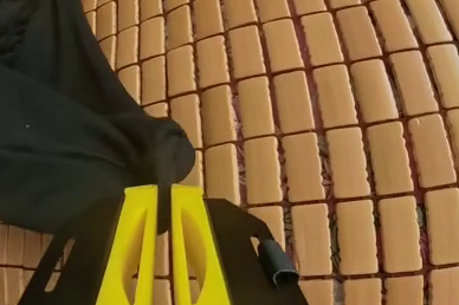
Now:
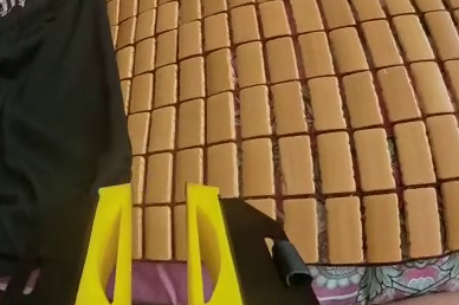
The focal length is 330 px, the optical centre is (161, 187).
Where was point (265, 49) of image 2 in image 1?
[273, 87]
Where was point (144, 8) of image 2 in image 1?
[125, 25]
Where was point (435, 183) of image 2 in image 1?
out of view
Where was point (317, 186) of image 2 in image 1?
[336, 265]
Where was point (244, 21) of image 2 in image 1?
[246, 48]
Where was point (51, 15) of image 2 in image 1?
[20, 30]
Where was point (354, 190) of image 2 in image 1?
[377, 272]
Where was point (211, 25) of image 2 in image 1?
[205, 52]
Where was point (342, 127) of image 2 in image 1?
[367, 195]
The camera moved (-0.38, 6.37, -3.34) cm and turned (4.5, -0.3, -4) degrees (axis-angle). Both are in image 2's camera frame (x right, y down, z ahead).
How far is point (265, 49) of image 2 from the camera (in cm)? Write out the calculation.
Match in image 1: (273, 87)
Lens distortion: too large to triangulate
Depth ≈ 23.6 cm
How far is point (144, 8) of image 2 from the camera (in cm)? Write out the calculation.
Match in image 1: (125, 25)
Lens distortion: too large to triangulate
Depth ≈ 31.7 cm
